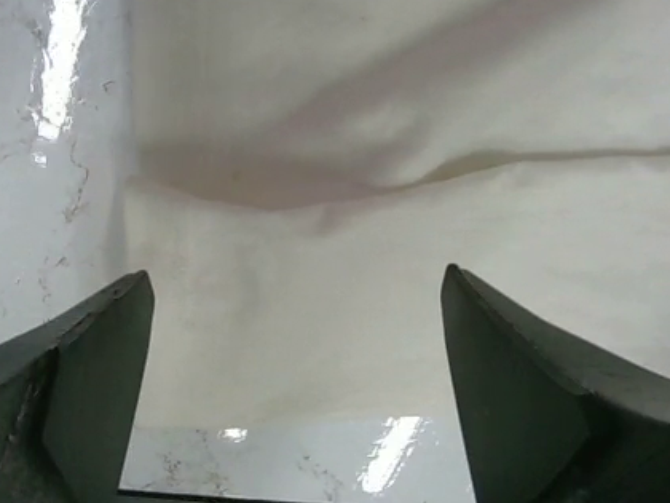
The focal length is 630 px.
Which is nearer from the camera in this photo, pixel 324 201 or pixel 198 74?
pixel 198 74

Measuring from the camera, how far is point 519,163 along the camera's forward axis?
0.218 meters

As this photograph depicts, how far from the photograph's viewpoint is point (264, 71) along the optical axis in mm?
184

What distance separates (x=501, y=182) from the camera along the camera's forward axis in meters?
0.222

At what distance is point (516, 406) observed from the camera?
0.332 ft

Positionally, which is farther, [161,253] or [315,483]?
[315,483]

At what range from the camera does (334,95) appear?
19.2 cm

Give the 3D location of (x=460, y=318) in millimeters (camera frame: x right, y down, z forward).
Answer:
(26, 14, 135)

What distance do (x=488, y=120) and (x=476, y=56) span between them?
0.023 metres

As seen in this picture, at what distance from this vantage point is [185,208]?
206mm

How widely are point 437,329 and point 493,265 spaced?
3.5cm

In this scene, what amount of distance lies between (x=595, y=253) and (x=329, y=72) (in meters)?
0.131

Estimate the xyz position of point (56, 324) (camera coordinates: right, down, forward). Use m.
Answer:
(-0.048, 0.013, 0.107)

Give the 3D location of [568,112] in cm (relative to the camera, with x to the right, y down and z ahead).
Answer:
(7.8, -4.7, 21.0)

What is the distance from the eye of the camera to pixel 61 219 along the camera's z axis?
0.657 feet

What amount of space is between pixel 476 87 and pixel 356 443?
0.170 metres

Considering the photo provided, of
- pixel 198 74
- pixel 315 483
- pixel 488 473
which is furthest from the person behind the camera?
pixel 315 483

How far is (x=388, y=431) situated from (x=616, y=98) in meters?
0.169

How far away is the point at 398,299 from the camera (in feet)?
0.801

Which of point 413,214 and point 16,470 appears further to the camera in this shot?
point 413,214

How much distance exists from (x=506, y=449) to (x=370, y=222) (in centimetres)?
12.4

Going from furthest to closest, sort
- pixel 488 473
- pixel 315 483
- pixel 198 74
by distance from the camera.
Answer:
pixel 315 483 > pixel 198 74 > pixel 488 473

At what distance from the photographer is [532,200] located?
228 mm
